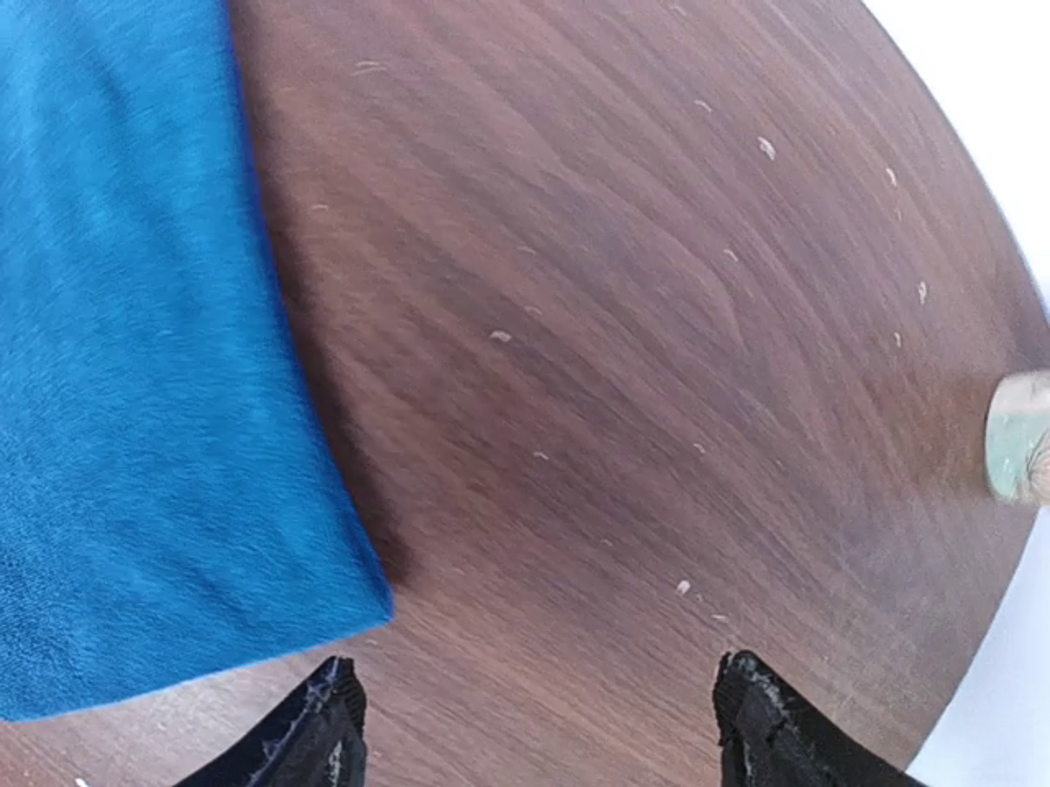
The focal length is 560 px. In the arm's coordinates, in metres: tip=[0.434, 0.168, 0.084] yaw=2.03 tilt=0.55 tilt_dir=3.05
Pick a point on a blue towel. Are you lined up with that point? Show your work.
Blue towel: pixel (184, 541)
Going straight down, the gripper lands at: (468, 583)
Error right in the picture: about -0.081 m
Error up in the picture: about 0.018 m
Picture right, in the arm's axes = (cos(yaw), sin(yaw)) = (cos(2.03), sin(2.03)) = (-0.443, 0.896)
Picture up, in the arm's axes = (-sin(yaw), cos(yaw)) = (-0.896, -0.443)
Move = error right * picture right + error up * picture up = -0.081 * (-0.443, 0.896) + 0.018 * (-0.896, -0.443) = (0.020, -0.081) m
New position = tip + move = (0.434, 0.168) + (0.020, -0.081) = (0.454, 0.087) m
Length of the move = sqrt(0.020^2 + (-0.081)^2) = 0.083 m
Lined up (within 0.02 m)? 0.083 >= 0.02, so no
